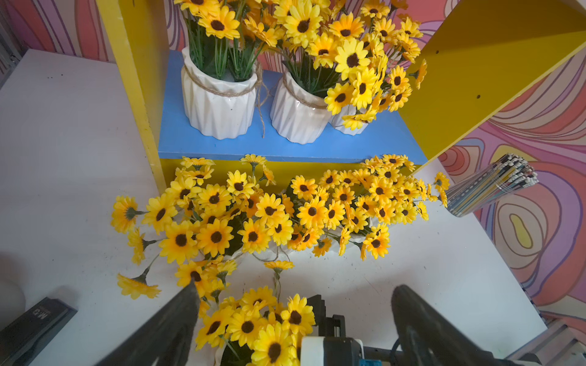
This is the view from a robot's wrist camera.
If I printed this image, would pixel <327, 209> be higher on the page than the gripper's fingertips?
Yes.

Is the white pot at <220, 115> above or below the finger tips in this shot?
In the shot, the white pot at <220, 115> is above the finger tips.

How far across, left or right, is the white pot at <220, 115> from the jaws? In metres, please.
About 0.087 metres to the left, I think.

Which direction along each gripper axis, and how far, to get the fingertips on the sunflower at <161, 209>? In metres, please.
The TCP reaches the sunflower at <161, 209> after a tool-frame translation of 0.130 metres to the left, 0.026 metres down and 0.105 metres forward.

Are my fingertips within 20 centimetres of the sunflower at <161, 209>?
yes

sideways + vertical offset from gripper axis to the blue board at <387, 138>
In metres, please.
Move the gripper 0.195 metres to the right and 0.031 metres down.

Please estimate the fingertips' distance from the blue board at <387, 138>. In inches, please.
About 16.0 inches from the blue board at <387, 138>.

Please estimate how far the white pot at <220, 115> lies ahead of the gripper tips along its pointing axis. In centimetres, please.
18.8 centimetres or so.

